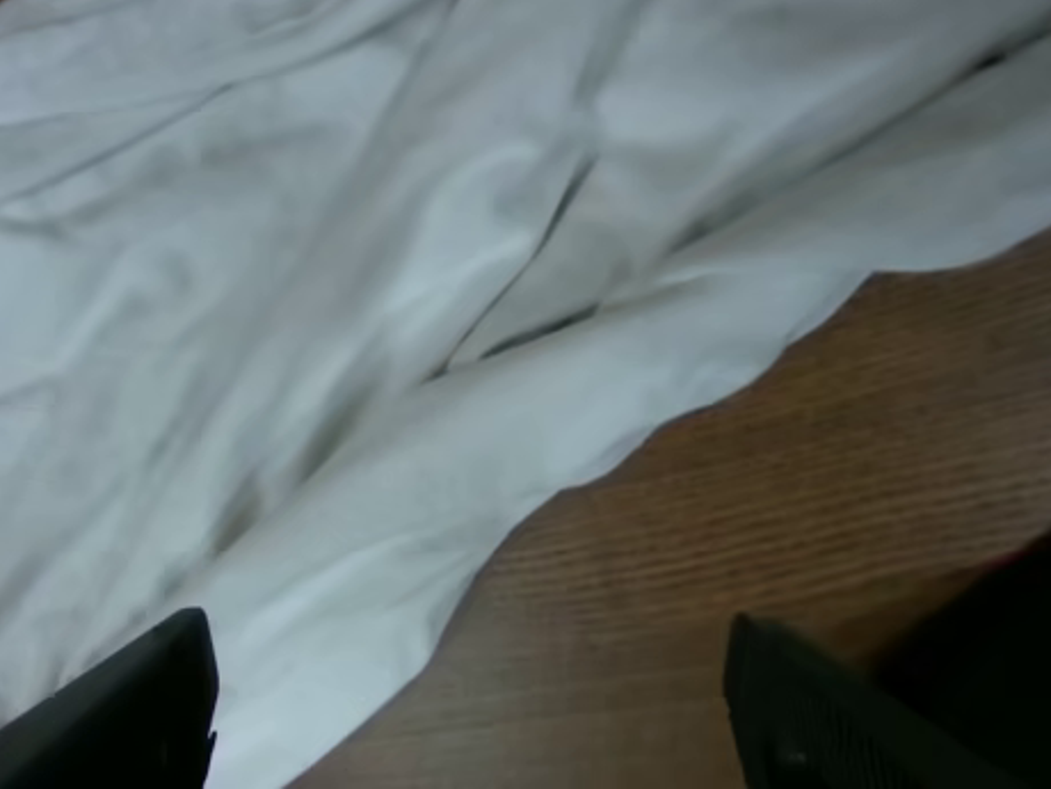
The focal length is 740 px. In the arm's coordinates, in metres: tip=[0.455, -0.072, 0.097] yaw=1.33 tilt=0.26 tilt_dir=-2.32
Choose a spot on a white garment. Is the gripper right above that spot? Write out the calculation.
White garment: at (273, 252)
Spot straight below the gripper: (578, 393)
Error right in the picture ~ -0.087 m
Error up in the picture ~ 0.031 m
Picture right, in the arm's axes = (cos(yaw), sin(yaw)) = (cos(1.33), sin(1.33)) = (0.238, 0.971)
Picture up, in the arm's axes = (-sin(yaw), cos(yaw)) = (-0.971, 0.238)
Move = error right * picture right + error up * picture up = -0.087 * (0.238, 0.971) + 0.031 * (-0.971, 0.238) = (-0.051, -0.077) m
Target = tip + move = (0.455, -0.072) + (-0.051, -0.077) = (0.404, -0.149) m
Length of the move = sqrt((-0.051)**2 + (-0.077)**2) = 0.092 m
Lined up (within 0.02 m)? 0.092 >= 0.02, so no
